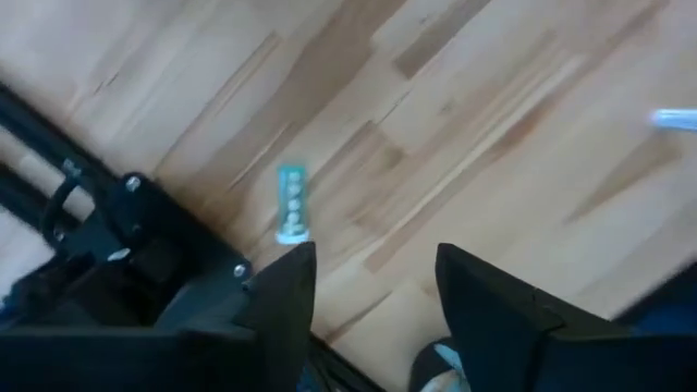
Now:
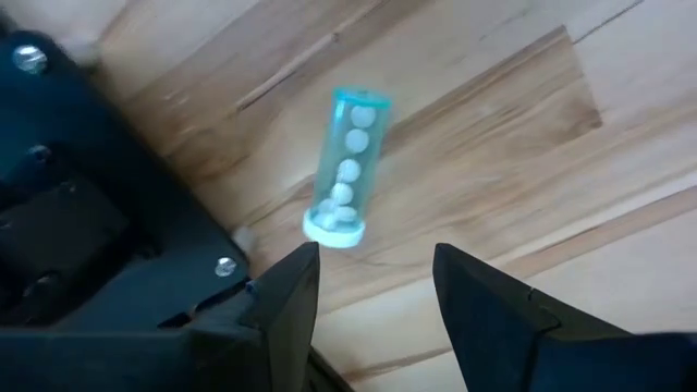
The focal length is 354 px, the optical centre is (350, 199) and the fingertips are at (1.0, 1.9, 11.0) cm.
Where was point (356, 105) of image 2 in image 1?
[290, 172]
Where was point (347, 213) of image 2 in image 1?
[298, 227]
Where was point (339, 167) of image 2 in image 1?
[288, 204]
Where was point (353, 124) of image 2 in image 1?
[290, 181]
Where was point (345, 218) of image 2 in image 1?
[298, 229]
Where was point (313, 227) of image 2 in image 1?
[282, 237]
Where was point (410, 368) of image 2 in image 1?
[363, 322]
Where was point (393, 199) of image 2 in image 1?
[322, 215]
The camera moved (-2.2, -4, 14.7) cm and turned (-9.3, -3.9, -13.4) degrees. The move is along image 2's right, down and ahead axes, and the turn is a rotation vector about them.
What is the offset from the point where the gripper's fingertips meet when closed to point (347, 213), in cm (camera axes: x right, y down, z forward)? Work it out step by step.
Same point in image 1: (298, 227)
Lens distortion: small
Without the rotation = (298, 227) rotated by (9.3, 3.9, 13.4) degrees = (324, 160)
Shift in y = 160 - 213 = -53 px
Pixels from centre = 160 - 199 = -39 px
Depth = (focal length * move down - pixels from centre * move ahead) / shift = (354 * (-4) - (-39) * 14.7) / (-53) = (-1416 - (-573.3)) / (-53) = -842.7 / (-53) = 15.9 cm
Right of the camera = (x - centre x) * depth / focal length = (347 - 350) * 15.9 / 354 = -0.1 cm
Down from the camera = (y - centre y) * depth / focal length = (213 - 199) * 15.9 / 354 = 0.6 cm
Offset = (right, down, depth) - fingertips = (-0.1, 0.6, 15.9) - (1.0, 1.9, 11.0) = (-1.1, -1.3, 4.9) cm
Would the fingertips close on that exact spot? no
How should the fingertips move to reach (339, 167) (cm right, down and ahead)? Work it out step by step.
Same point in image 1: (288, 204)
Lens distortion: small
Without the rotation = (288, 204) rotated by (9.3, 3.9, 13.4) degrees = (319, 135)
Shift in y = 135 - 167 = -32 px
Pixels from centre = 135 - 199 = -64 px
Depth = (focal length * move down - pixels from centre * move ahead) / shift = (354 * (-4) - (-64) * 14.7) / (-32) = (-1416 - (-940.8)) / (-32) = -475.2 / (-32) = 14.8 cm
Right of the camera = (x - centre x) * depth / focal length = (339 - 350) * 14.8 / 354 = -0.5 cm
Down from the camera = (y - centre y) * depth / focal length = (167 - 199) * 14.8 / 354 = -1.3 cm
Offset = (right, down, depth) - fingertips = (-0.5, -1.3, 14.8) - (1.0, 1.9, 11.0) = (-1.5, -3.2, 3.8) cm
Would the fingertips close on that exact spot? no
